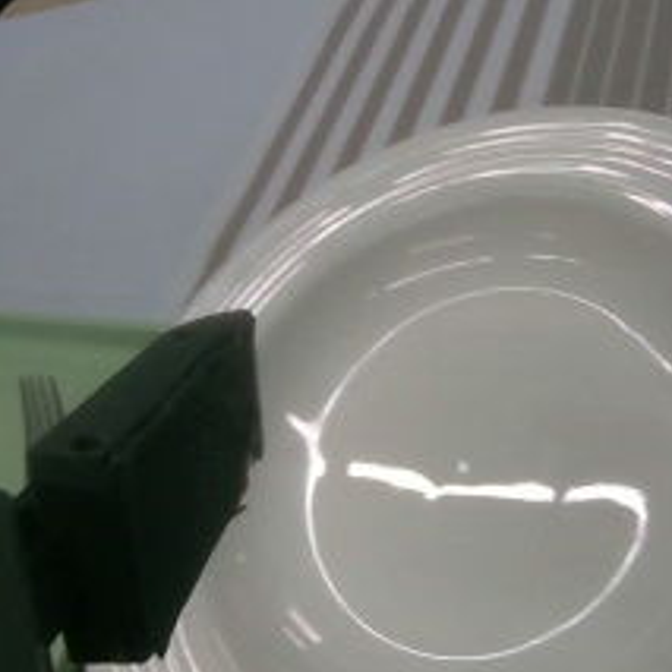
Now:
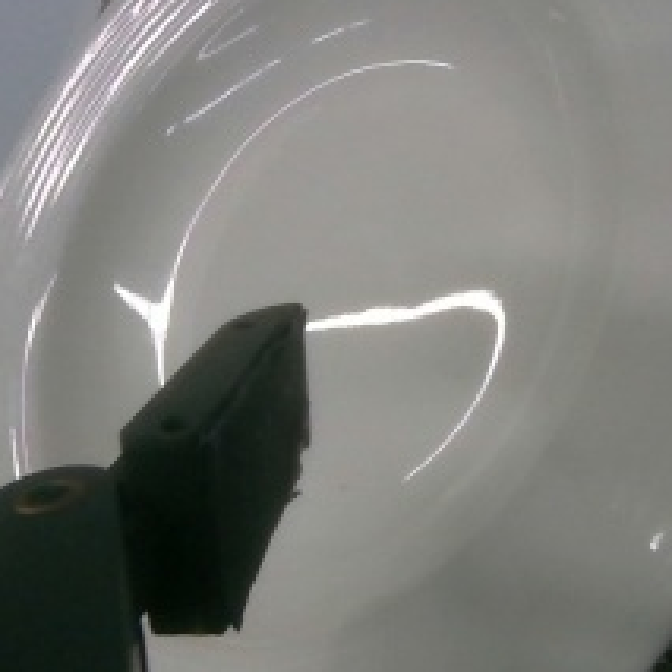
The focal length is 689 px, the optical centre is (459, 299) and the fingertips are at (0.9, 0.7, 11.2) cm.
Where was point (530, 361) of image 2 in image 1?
out of view
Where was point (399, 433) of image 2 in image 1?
[537, 603]
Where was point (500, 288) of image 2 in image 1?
[639, 485]
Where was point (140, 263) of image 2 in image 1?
[297, 402]
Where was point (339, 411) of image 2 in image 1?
[475, 574]
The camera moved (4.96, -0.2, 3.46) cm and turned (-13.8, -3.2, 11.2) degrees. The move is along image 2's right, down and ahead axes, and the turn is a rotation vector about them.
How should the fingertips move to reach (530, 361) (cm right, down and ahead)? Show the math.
Match in image 1: out of view, so can't triangulate
Depth ≈ 12.1 cm
Right of the camera = (x - centre x) × depth / focal length = (530 - 459) × 12.1 / 689 = 1.2 cm
Down from the camera = (y - centre y) × depth / focal length = (361 - 299) × 12.1 / 689 = 1.1 cm
Offset = (right, down, depth) - fingertips = (1.2, 1.1, 12.1) - (0.9, 0.7, 11.2) = (0.3, 0.4, 0.9) cm
Between the fingers? maybe
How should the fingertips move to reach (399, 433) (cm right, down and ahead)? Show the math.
Match in image 1: (537, 603)
Lens distortion: small
Corrected for the turn = (537, 603) rotated by (13.8, 3.2, -11.2) degrees = (608, 401)
Disparity in x = 608 - 399 = 209 px
Pixels from centre = 608 - 459 = 149 px
Depth = (focal length × move right - pixels from centre × move ahead) / disparity = (689 × 4.96 - 149 × 3.46) / 209 = (3417.44 - 515.54) / 209 = 2901.9 / 209 = 13.9 cm
Right of the camera = (x - centre x) × depth / focal length = (399 - 459) × 13.9 / 689 = -1.2 cm
Down from the camera = (y - centre y) × depth / focal length = (433 - 299) × 13.9 / 689 = 2.7 cm
Offset = (right, down, depth) - fingertips = (-1.2, 2.7, 13.9) - (0.9, 0.7, 11.2) = (-2.1, 2.0, 2.7) cm
Between the fingers? no
